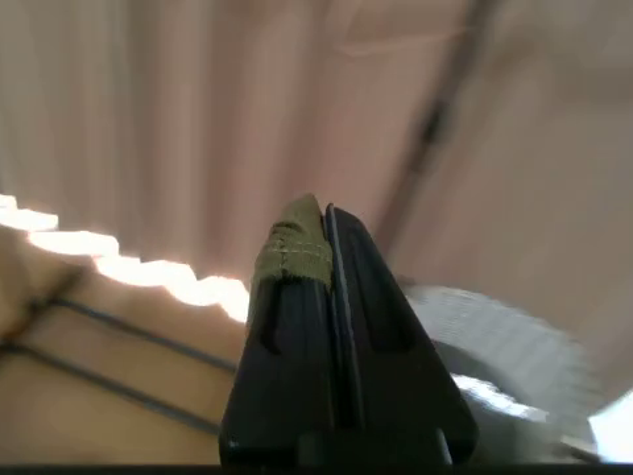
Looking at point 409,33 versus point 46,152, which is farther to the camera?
point 46,152

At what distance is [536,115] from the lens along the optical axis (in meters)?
0.769

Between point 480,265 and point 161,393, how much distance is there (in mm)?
765

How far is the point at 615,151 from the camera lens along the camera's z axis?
2.586ft

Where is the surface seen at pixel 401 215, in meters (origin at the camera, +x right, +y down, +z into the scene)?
(0.182, -0.046, 0.940)

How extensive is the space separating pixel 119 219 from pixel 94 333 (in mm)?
281

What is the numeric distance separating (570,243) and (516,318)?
0.266m

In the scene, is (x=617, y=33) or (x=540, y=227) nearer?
(x=617, y=33)

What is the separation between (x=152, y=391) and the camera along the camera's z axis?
2.980 ft

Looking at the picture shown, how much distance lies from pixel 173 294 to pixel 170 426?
13.40 inches

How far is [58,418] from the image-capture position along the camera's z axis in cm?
83.0

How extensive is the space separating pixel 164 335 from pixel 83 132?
49.7cm

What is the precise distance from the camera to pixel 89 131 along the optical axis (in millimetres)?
898

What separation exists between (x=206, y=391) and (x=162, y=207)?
43.7 cm

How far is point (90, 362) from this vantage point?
924 millimetres

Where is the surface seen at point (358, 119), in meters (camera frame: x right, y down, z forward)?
(0.076, -0.219, 0.807)

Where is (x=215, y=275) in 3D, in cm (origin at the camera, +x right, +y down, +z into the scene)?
(-27.1, 10.1, 113.6)

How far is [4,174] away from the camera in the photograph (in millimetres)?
1025

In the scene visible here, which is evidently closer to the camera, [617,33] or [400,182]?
[617,33]

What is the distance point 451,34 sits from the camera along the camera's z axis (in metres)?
0.696

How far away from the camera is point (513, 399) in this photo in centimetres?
80.5
